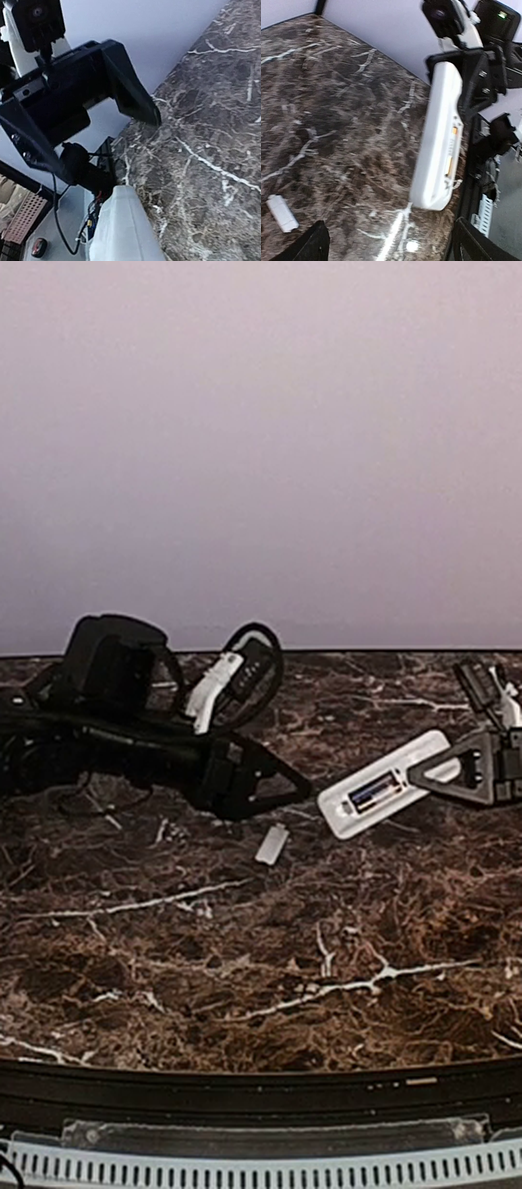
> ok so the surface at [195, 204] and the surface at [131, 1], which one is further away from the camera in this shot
The surface at [131, 1]
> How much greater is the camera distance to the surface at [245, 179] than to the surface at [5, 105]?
Around 14.9 cm
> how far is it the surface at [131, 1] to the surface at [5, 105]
Around 63.0 cm
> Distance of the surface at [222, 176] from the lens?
Around 38.5 cm
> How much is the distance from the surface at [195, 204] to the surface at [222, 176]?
Around 5.8 cm
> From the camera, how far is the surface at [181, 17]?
Around 75.5 cm
